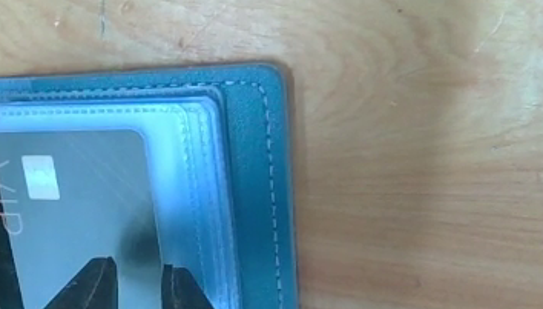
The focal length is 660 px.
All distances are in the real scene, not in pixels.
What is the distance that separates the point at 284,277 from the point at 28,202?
0.208ft

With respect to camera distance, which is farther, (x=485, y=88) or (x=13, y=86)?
(x=13, y=86)

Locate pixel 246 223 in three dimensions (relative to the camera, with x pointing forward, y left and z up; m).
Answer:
(0.145, 0.006, -0.015)

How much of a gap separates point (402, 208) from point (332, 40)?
0.037m

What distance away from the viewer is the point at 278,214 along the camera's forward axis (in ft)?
0.472

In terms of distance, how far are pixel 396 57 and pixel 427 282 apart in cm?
4.8

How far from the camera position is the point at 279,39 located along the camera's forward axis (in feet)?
0.444

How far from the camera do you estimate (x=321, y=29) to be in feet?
0.436

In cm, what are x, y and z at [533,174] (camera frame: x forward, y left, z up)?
(13.2, -4.8, -0.4)

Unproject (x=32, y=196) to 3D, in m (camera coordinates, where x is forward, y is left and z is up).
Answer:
(0.151, 0.057, -0.010)

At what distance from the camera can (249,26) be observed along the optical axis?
13.6 cm

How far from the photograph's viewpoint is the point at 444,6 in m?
0.127

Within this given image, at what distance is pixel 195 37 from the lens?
139 millimetres

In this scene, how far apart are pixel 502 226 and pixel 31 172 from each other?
103 millimetres

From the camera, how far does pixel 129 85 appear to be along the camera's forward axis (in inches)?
5.61

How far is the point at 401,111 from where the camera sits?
134 mm

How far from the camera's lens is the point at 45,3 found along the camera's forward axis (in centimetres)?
14.4

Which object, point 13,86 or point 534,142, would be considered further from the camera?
point 13,86

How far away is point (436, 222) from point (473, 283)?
0.60 inches
